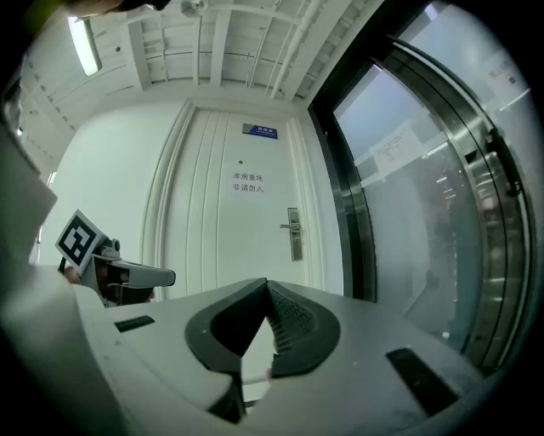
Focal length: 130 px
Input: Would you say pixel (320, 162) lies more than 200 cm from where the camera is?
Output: No.
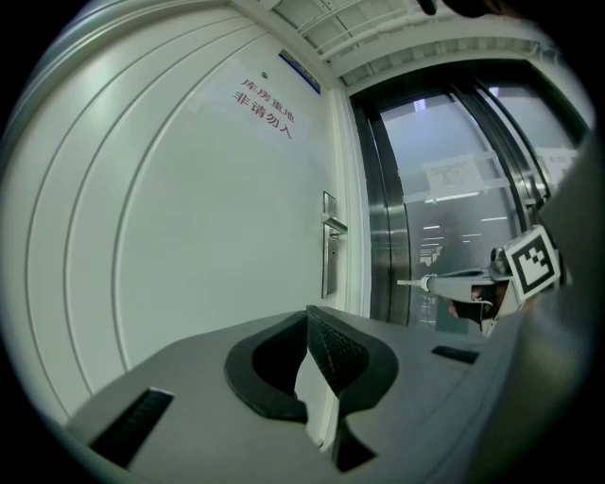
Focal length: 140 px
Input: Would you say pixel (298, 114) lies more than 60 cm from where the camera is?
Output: No.
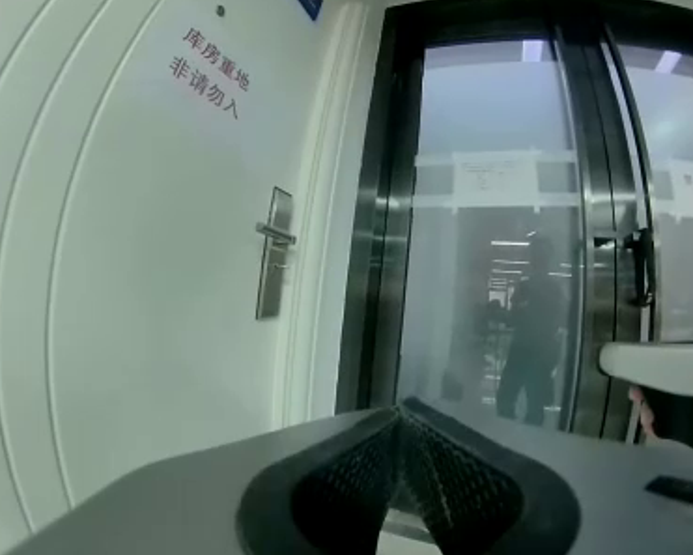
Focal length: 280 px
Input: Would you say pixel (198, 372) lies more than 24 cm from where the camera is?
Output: Yes.
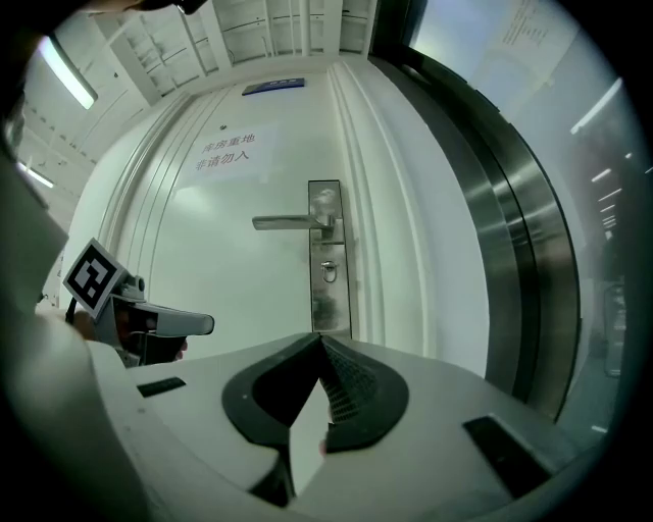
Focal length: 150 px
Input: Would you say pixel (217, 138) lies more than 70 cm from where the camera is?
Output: No.
